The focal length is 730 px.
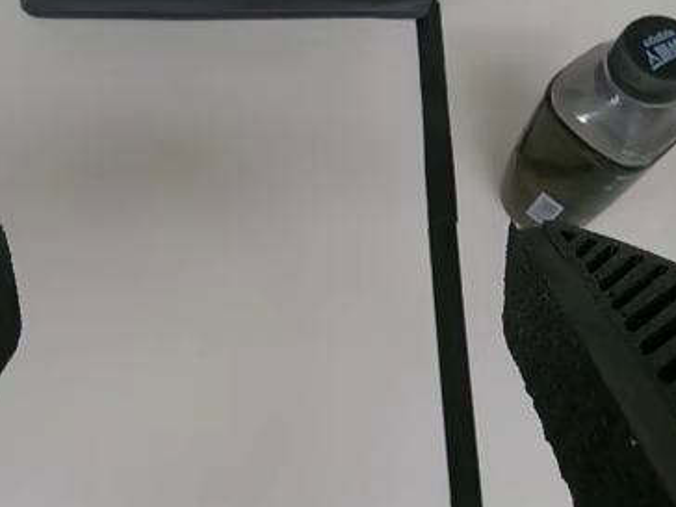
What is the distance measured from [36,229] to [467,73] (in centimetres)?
31.0

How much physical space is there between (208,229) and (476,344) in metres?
0.179

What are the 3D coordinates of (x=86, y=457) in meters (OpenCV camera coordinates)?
(-0.139, 0.112, 0.406)

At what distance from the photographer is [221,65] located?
0.504m

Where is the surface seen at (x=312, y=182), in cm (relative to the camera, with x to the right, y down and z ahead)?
(-1.7, -4.7, 47.7)

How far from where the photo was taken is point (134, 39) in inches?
19.93

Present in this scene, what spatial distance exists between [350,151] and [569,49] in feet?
0.610

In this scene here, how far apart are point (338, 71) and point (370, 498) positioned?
28.0 centimetres

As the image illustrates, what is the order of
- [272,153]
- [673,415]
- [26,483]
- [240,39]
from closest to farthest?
1. [673,415]
2. [26,483]
3. [272,153]
4. [240,39]

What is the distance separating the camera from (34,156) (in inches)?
18.45

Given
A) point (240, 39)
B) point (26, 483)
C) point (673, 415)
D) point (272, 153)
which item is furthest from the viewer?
point (240, 39)

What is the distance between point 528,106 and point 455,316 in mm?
164

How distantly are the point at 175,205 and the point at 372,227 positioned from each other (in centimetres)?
12.7

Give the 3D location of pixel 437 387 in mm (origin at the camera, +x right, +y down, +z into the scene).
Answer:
(58, 77, 436)

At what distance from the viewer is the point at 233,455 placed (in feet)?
1.355

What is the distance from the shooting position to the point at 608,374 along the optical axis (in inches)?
3.24

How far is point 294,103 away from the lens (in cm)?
49.7

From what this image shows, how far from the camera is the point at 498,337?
44.9 centimetres

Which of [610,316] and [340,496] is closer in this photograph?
[610,316]

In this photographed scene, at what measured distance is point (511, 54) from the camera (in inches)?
20.63

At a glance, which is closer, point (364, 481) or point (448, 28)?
point (364, 481)

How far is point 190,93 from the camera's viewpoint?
0.494 metres

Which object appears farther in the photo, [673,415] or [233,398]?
[233,398]
